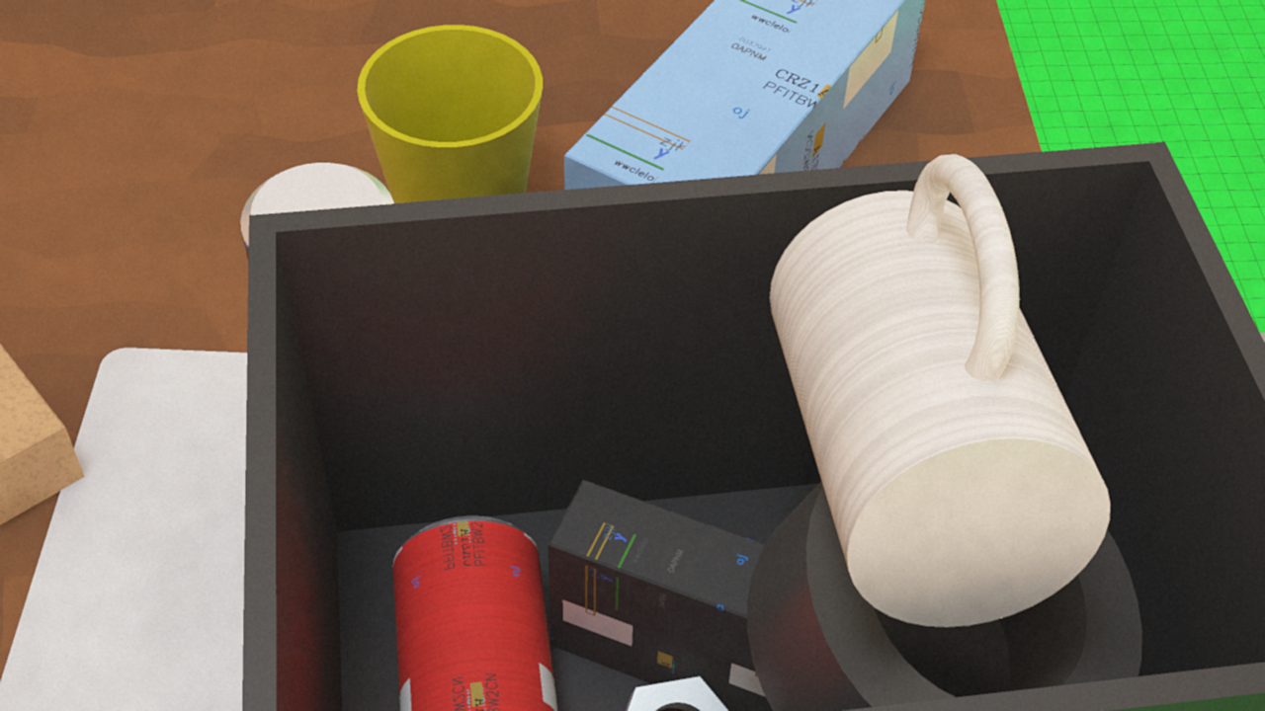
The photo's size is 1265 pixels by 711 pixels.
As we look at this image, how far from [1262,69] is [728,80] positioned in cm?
150.8

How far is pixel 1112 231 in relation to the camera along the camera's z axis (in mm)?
572

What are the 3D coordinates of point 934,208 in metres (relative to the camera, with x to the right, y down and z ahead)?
(0.088, -0.043, 0.487)

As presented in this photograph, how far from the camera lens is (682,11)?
861 mm

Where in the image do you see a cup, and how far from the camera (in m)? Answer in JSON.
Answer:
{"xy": [452, 106], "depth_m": 0.747}

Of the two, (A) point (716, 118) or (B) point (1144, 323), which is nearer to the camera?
(B) point (1144, 323)

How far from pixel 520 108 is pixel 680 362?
18.6 centimetres

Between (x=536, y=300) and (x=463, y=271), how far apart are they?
0.029m

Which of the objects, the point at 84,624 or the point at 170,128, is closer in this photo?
the point at 84,624

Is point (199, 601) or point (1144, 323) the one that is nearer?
point (1144, 323)

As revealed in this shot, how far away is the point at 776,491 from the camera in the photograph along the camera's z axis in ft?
2.174

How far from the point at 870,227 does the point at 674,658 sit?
17.8cm

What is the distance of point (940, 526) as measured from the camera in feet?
1.454

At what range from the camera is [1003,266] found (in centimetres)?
43.3

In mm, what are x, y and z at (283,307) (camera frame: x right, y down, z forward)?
(-109, -15, 519)

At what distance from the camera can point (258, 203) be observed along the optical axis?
575mm

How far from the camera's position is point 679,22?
855mm

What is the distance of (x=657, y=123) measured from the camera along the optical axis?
2.306 feet
